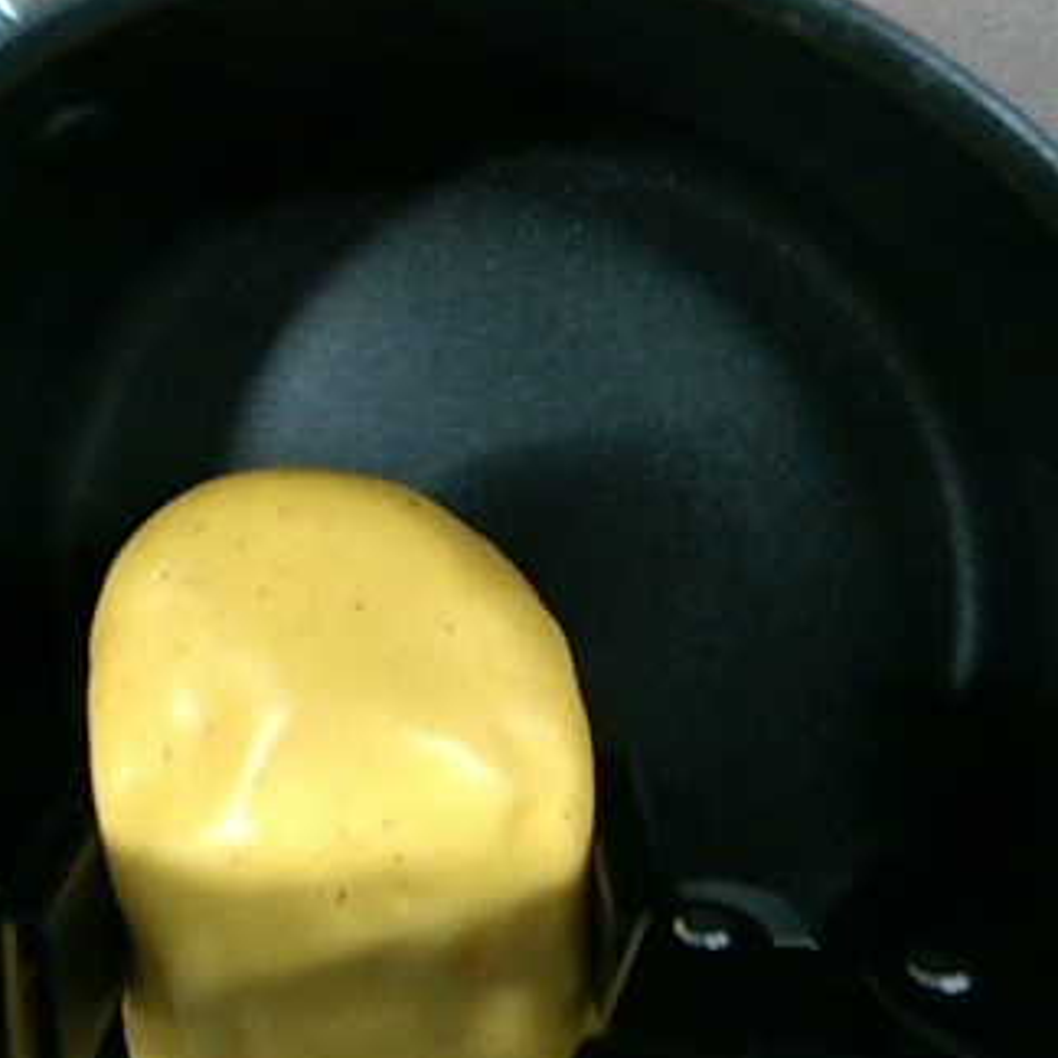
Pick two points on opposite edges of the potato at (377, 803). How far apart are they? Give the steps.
Actual size ≈ 5.3 cm
Edges: (100, 843), (595, 773)
Size in the image = sqrt((595 - 100)^2 + (843 - 773)^2) = 500 px
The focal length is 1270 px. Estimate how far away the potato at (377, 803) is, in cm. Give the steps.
Distance = focal length * actual size / size in the image = 1270 * 5.3 / 500 = 13.5 cm
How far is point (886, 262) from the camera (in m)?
0.176
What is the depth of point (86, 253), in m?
0.178
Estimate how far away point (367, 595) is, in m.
0.137
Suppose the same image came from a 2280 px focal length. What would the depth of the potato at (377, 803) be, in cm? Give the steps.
Distance = focal length * actual size / size in the image = 2280 * 5.3 / 500 = 24.2 cm
